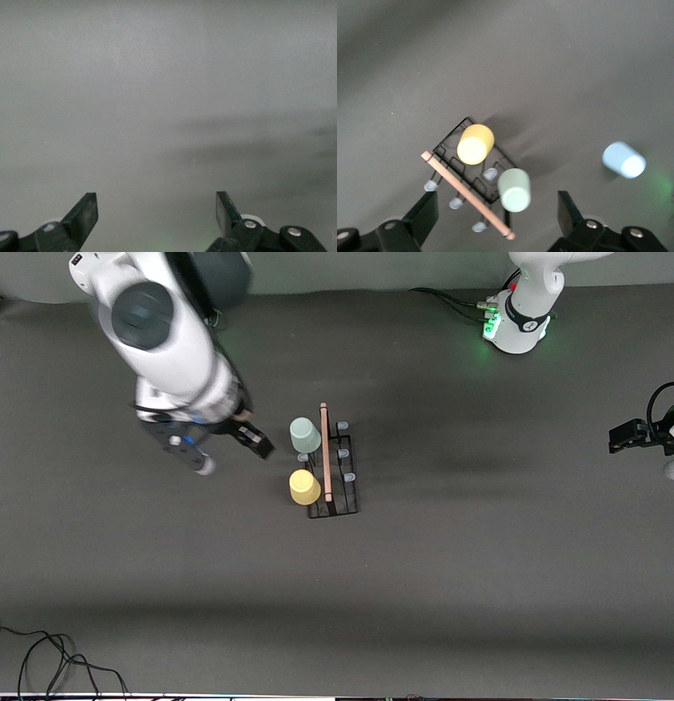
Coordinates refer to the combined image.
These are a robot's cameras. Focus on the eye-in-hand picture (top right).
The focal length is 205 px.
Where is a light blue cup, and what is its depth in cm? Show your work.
Position in the image: (623, 160)
Endpoints: (616, 172), (632, 148)
Apparent size = sqrt((632 - 616)**2 + (172 - 148)**2) = 29 px
Physical size ~ 7.5 cm
Distance = focal length * physical size / apparent size = 205 * 7.5 / 29 = 53.0 cm
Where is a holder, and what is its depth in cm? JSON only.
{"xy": [450, 138], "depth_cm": 54.1}
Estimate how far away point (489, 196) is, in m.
0.583
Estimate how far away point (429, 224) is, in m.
0.136
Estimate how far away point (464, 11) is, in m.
0.474
